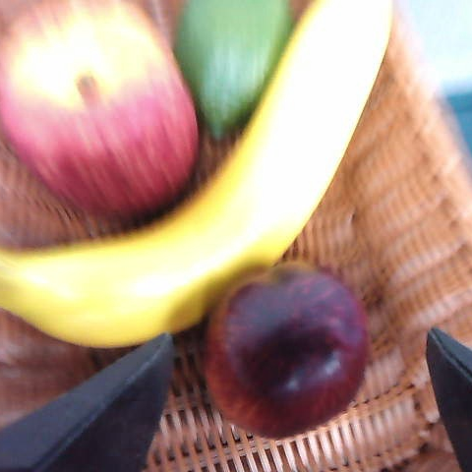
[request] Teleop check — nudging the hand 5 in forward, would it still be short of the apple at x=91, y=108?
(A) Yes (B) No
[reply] (B) No
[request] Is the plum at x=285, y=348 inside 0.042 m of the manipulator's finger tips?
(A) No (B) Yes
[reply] (B) Yes
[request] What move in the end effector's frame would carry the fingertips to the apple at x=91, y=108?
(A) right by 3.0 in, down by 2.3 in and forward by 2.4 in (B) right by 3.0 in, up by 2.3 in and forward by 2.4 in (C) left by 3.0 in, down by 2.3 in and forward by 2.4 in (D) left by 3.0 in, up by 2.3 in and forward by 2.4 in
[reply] (D) left by 3.0 in, up by 2.3 in and forward by 2.4 in
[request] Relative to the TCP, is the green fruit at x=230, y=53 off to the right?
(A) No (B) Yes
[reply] (A) No
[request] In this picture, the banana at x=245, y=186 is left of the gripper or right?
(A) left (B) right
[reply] (A) left
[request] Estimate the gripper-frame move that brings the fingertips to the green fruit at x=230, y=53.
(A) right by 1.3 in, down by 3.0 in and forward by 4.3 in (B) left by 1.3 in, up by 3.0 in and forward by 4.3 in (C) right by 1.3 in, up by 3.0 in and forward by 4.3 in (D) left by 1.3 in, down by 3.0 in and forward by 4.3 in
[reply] (B) left by 1.3 in, up by 3.0 in and forward by 4.3 in
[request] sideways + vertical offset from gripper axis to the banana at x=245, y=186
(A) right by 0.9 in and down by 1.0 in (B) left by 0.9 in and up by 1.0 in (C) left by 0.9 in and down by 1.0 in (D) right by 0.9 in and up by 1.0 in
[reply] (B) left by 0.9 in and up by 1.0 in
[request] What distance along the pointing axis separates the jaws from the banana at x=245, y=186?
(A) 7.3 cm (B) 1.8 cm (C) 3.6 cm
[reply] (A) 7.3 cm
